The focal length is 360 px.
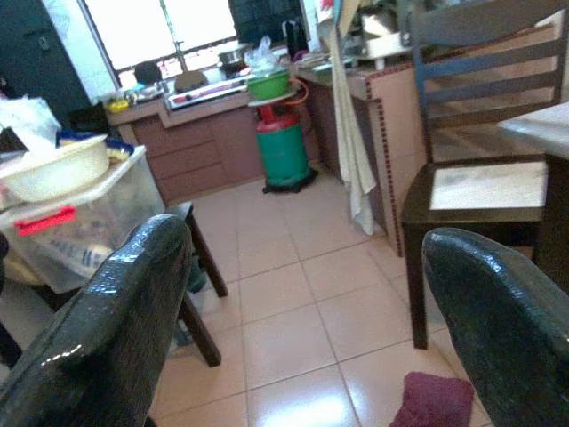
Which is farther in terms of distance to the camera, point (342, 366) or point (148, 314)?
point (342, 366)

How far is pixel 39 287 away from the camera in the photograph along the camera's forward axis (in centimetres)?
93.4

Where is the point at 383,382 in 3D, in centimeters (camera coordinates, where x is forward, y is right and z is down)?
(95.7, 25.6, 45.3)

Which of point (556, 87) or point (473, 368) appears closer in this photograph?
point (473, 368)

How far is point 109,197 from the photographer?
87.5 centimetres

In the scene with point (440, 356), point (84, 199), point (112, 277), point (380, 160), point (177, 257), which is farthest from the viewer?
point (380, 160)

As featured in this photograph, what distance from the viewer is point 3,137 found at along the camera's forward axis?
104.8 centimetres

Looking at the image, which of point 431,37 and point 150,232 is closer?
point 150,232

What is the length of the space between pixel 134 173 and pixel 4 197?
0.32m

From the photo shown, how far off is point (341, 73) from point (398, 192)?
0.45m

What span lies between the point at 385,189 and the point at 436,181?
311 millimetres

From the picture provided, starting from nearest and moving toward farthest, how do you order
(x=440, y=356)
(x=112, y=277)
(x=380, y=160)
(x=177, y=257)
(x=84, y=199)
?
1. (x=112, y=277)
2. (x=177, y=257)
3. (x=84, y=199)
4. (x=440, y=356)
5. (x=380, y=160)

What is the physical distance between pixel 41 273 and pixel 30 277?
37mm

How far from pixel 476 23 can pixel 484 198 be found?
490 mm

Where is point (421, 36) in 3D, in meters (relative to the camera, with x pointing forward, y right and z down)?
(1.004, 0.376, -0.497)

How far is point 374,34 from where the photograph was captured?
1.08 meters

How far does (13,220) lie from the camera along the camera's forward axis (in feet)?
2.66

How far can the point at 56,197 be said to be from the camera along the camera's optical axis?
83.9 cm

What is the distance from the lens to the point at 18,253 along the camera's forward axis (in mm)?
858

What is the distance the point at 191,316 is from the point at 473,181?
0.84 meters

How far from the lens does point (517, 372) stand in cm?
6.4

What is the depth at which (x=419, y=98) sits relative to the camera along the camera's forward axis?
3.443 feet

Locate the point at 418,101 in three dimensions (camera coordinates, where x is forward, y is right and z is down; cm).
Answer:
(109.1, 39.7, -33.8)
